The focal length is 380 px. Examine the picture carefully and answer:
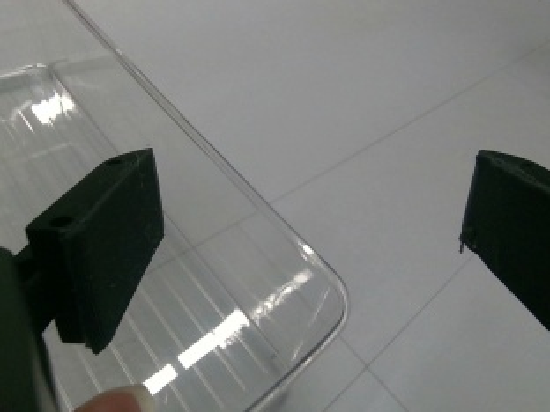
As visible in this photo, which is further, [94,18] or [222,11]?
[222,11]

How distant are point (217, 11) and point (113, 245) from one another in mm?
314

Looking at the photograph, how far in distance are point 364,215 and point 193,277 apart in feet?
0.314

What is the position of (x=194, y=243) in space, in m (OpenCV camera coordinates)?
(-0.038, 0.018, 0.181)

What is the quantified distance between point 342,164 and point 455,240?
3.01 inches

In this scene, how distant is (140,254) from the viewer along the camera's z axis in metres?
0.089

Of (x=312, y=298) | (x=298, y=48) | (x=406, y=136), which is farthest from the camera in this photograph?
(x=298, y=48)

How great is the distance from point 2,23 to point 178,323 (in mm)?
273

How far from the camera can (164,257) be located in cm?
17.3

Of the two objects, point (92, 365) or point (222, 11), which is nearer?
point (92, 365)

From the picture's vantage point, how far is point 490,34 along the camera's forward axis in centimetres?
39.3

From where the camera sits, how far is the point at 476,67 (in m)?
0.341

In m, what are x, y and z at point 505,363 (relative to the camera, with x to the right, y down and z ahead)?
(0.103, 0.071, 0.167)

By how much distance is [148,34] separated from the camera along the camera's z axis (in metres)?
0.294

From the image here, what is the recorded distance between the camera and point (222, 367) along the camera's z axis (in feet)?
0.481

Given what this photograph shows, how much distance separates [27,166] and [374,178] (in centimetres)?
19.0

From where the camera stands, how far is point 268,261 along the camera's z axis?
17.8 cm

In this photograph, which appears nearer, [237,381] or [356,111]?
[237,381]

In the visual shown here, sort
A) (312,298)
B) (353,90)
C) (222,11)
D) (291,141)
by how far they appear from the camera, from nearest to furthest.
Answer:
1. (312,298)
2. (291,141)
3. (353,90)
4. (222,11)

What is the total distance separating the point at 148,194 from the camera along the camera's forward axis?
0.094 meters

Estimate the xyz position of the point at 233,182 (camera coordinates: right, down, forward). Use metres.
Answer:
(-0.022, -0.013, 0.204)

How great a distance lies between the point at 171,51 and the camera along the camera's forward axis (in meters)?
0.283
